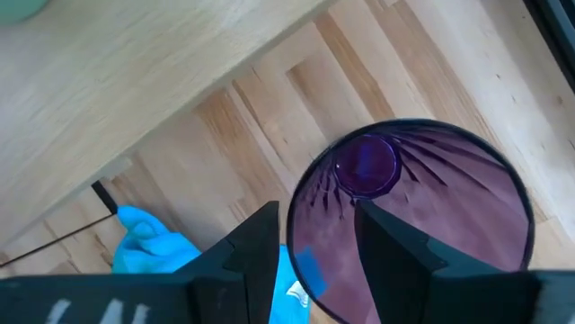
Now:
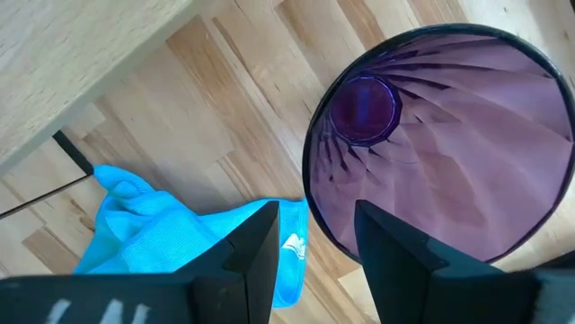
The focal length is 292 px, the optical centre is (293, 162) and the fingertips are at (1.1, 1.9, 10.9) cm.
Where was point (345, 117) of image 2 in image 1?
[349, 171]
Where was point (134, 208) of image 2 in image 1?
[149, 248]
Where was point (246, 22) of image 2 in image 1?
[261, 85]
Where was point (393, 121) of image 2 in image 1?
[394, 176]
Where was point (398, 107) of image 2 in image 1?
[399, 165]
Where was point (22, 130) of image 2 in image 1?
[63, 185]
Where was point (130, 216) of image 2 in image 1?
[145, 255]
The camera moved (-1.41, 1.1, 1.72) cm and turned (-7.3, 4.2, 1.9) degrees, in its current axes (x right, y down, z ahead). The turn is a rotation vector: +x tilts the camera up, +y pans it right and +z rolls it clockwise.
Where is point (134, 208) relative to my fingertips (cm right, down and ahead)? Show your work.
Same point in image 1: (149, 248)
Lens distortion: small
Without the rotation = (149, 248) rotated by (7.3, -4.2, -1.9) degrees = (129, 216)
Parallax in y = 216 − 208 = 8 px, too small to triangulate
Depth by eye ≈ 23.8 cm
Right of the camera = (x − centre x) × depth / focal length = (134 − 293) × 23.8 / 292 = -13.0 cm
Down from the camera = (y − centre y) × depth / focal length = (208 − 162) × 23.8 / 292 = 3.7 cm
Offset = (right, down, depth) − fingertips = (-13.0, 3.7, 23.8) − (1.1, 1.9, 10.9) = (-14.1, 1.8, 12.9) cm
Would the fingertips close on that exact spot? no
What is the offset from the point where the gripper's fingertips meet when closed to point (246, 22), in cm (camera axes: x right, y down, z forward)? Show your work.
Same point in image 1: (261, 85)
Lens distortion: small
Without the rotation = (261, 85) rotated by (7.3, -4.2, -1.9) degrees = (234, 44)
Parallax in y = 44 − 22 = 22 px
Pixels from centre = 44 − 162 = -118 px
Depth = (focal length × move down − pixels from centre × move ahead) / parallax = (292 × 1.1 − (-118) × 1.72) / 22 = (321.2 − (-202.96)) / 22 = 524.16 / 22 = 23.8 cm
Right of the camera = (x − centre x) × depth / focal length = (246 − 293) × 23.8 / 292 = -3.8 cm
Down from the camera = (y − centre y) × depth / focal length = (22 − 162) × 23.8 / 292 = -11.4 cm
Offset = (right, down, depth) − fingertips = (-3.8, -11.4, 23.8) − (1.1, 1.9, 10.9) = (-4.9, -13.3, 12.9) cm
Would the fingertips close on that exact spot? no
